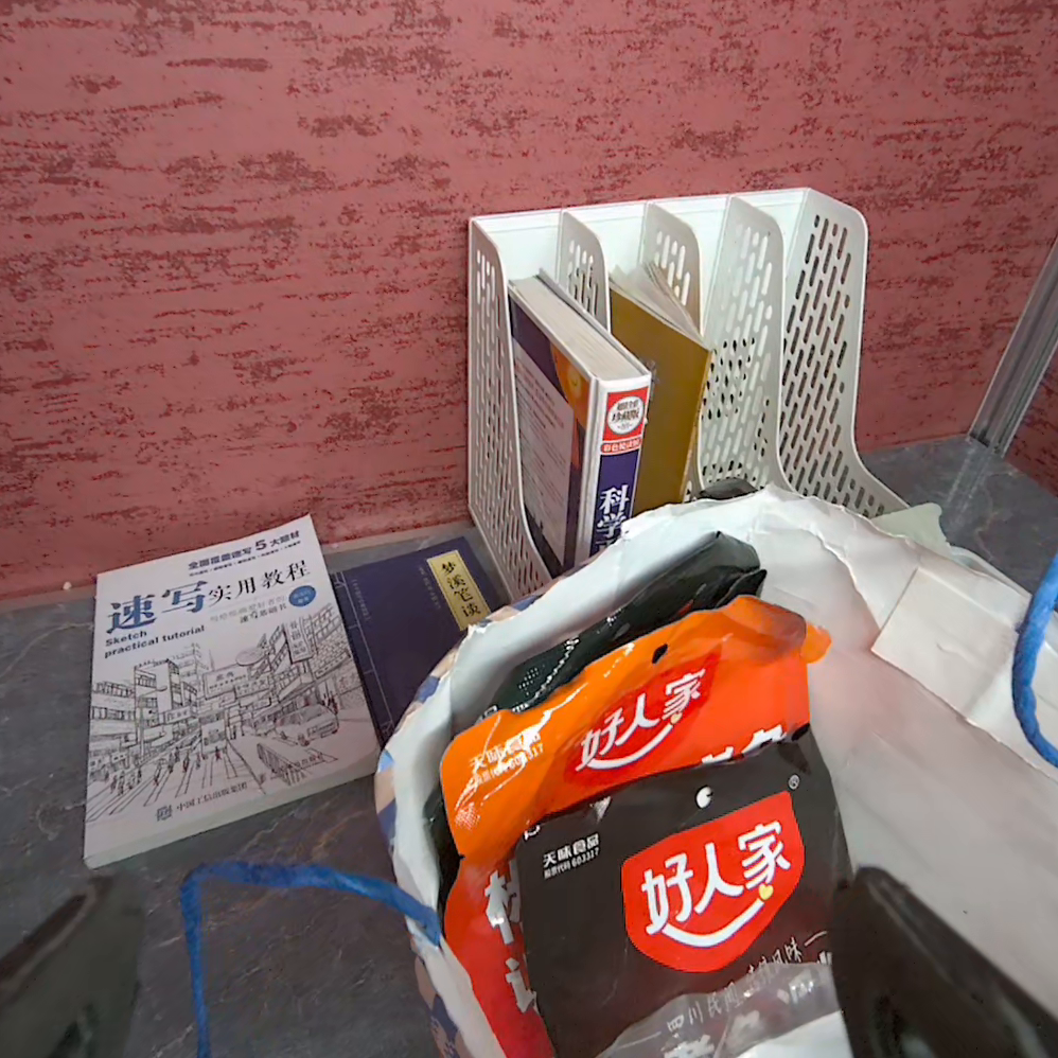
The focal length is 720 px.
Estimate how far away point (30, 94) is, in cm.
45.3
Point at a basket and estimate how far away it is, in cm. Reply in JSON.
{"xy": [773, 301], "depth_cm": 59.9}
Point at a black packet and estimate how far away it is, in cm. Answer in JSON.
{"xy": [681, 880], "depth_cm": 29.3}
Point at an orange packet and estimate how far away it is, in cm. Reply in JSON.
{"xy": [688, 694], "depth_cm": 30.1}
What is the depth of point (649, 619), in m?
0.28
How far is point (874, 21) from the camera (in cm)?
58.1
